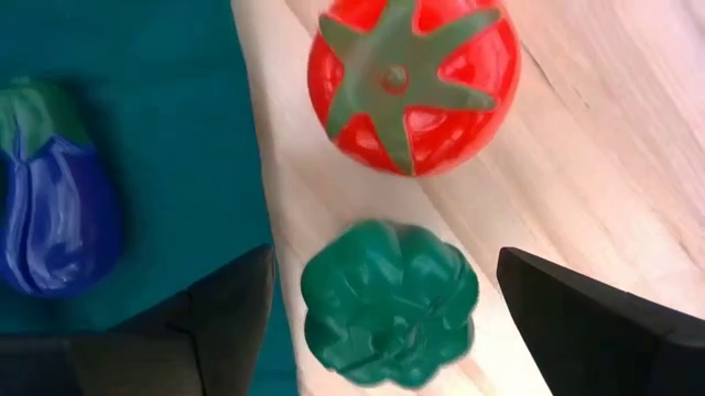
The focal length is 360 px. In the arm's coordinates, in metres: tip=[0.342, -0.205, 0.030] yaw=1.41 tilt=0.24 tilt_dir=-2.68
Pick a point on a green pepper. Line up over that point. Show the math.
Green pepper: at (388, 303)
Where the gripper would land: (384, 262)
Error right in the picture: about 0.002 m
Error up in the picture: about -0.004 m
Picture right, in the arm's axes = (cos(yaw), sin(yaw)) = (cos(1.41), sin(1.41)) = (0.160, 0.987)
Picture up, in the arm's axes = (-sin(yaw), cos(yaw)) = (-0.987, 0.160)
Move = error right * picture right + error up * picture up = 0.002 * (0.160, 0.987) + (-0.004) * (-0.987, 0.160) = (0.004, 0.001) m
Target = tip + move = (0.342, -0.205) + (0.004, 0.001) = (0.346, -0.204) m
Distance to move = sqrt(0.004^2 + 0.001^2) = 0.004 m
Lined up before the move (within 0.02 m)? 0.004 < 0.02, so yes
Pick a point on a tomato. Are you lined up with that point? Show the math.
Tomato: at (410, 81)
Where the gripper would land: (384, 262)
Error right in the picture: about 0.006 m
Error up in the picture: about 0.050 m
Picture right, in the arm's axes = (cos(yaw), sin(yaw)) = (cos(1.41), sin(1.41)) = (0.160, 0.987)
Picture up, in the arm's axes = (-sin(yaw), cos(yaw)) = (-0.987, 0.160)
Move = error right * picture right + error up * picture up = 0.006 * (0.160, 0.987) + 0.050 * (-0.987, 0.160) = (-0.048, 0.014) m
Target = tip + move = (0.342, -0.205) + (-0.048, 0.014) = (0.294, -0.191) m
Distance to move = sqrt((-0.048)^2 + 0.014^2) = 0.050 m
Lined up (within 0.02 m)? 0.050 >= 0.02, so no
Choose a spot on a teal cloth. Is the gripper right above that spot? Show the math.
Teal cloth: at (133, 89)
Where the gripper would land: (384, 262)
Error right in the picture: about -0.094 m
Error up in the picture: about 0.056 m
Picture right, in the arm's axes = (cos(yaw), sin(yaw)) = (cos(1.41), sin(1.41)) = (0.160, 0.987)
Picture up, in the arm's axes = (-sin(yaw), cos(yaw)) = (-0.987, 0.160)
Move = error right * picture right + error up * picture up = -0.094 * (0.160, 0.987) + 0.056 * (-0.987, 0.160) = (-0.070, -0.084) m
Target = tip + move = (0.342, -0.205) + (-0.070, -0.084) = (0.272, -0.289) m
Distance to move = sqrt((-0.070)^2 + (-0.084)^2) = 0.109 m
Lined up (within 0.02 m)? 0.109 >= 0.02, so no
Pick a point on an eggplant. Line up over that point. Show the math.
Eggplant: at (50, 209)
Where the gripper would land: (384, 262)
Error right in the picture: about -0.113 m
Error up in the picture: about 0.014 m
Picture right, in the arm's axes = (cos(yaw), sin(yaw)) = (cos(1.41), sin(1.41)) = (0.160, 0.987)
Picture up, in the arm's axes = (-sin(yaw), cos(yaw)) = (-0.987, 0.160)
Move = error right * picture right + error up * picture up = -0.113 * (0.160, 0.987) + 0.014 * (-0.987, 0.160) = (-0.032, -0.109) m
Target = tip + move = (0.342, -0.205) + (-0.032, -0.109) = (0.310, -0.314) m
Distance to move = sqrt((-0.032)^2 + (-0.109)^2) = 0.114 m
Lined up before the move (within 0.02 m)? 0.114 >= 0.02, so no
